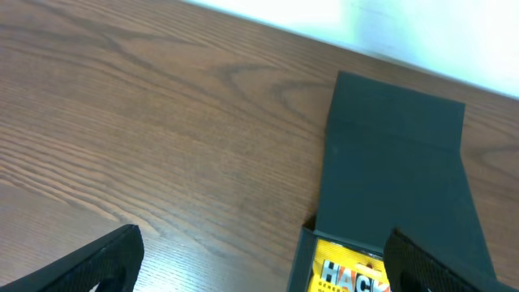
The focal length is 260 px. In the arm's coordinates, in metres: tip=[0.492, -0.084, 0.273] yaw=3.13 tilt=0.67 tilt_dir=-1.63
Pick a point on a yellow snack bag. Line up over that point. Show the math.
Yellow snack bag: at (349, 271)
Where the gripper would land: (252, 212)
Gap right in the image ~ 0.105 m
Gap up in the image ~ -0.058 m
Image right, in the arm's axes = (cos(yaw), sin(yaw)) = (cos(3.13), sin(3.13)) = (-1.000, 0.012)
Image up, in the arm's axes = (-sin(yaw), cos(yaw)) = (-0.012, -1.000)
Move = gap right * image right + gap up * image up = 0.105 * (-1.000, 0.012) + (-0.058) * (-0.012, -1.000) = (-0.104, 0.059) m
Goal = tip + move = (0.492, -0.084) + (-0.104, 0.059) = (0.388, -0.025) m
Distance to move = sqrt((-0.104)**2 + 0.059**2) = 0.120 m
Lined up before the move (within 0.02 m)? 0.120 >= 0.02, so no
